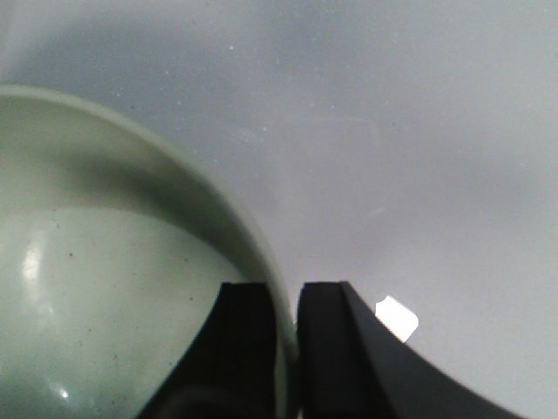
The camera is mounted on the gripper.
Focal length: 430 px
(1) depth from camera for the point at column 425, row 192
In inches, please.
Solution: 5.8
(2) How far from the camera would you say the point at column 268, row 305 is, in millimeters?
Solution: 99
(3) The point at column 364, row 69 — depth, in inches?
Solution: 5.8
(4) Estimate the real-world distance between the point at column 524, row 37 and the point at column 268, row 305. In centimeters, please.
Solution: 12.1
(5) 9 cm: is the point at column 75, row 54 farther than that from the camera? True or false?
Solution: True
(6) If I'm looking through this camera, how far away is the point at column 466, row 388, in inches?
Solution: 2.8
